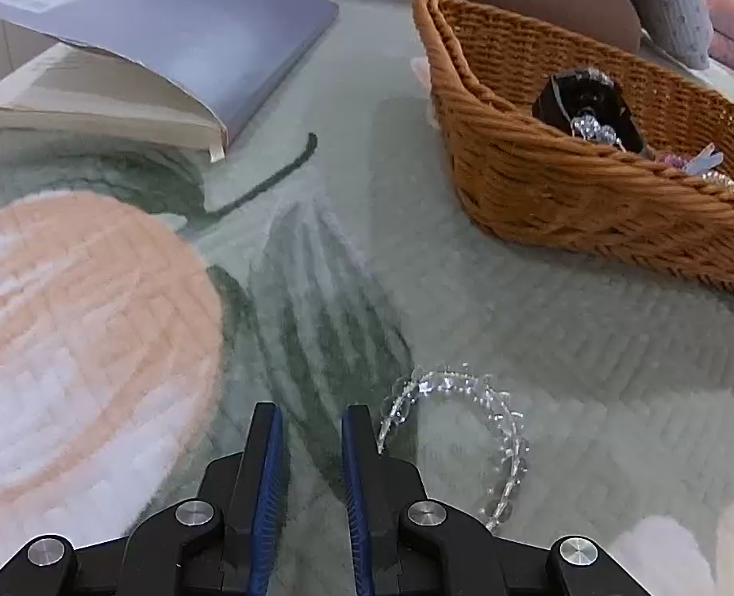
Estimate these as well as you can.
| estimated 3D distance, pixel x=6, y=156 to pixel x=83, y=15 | 86 millimetres |
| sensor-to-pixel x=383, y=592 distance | 66 millimetres |
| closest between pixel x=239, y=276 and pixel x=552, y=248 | pixel x=239, y=276 |
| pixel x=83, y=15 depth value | 195 millimetres |
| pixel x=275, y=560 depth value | 108 millimetres |
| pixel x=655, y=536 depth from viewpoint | 126 millimetres |
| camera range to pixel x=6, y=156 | 196 millimetres |
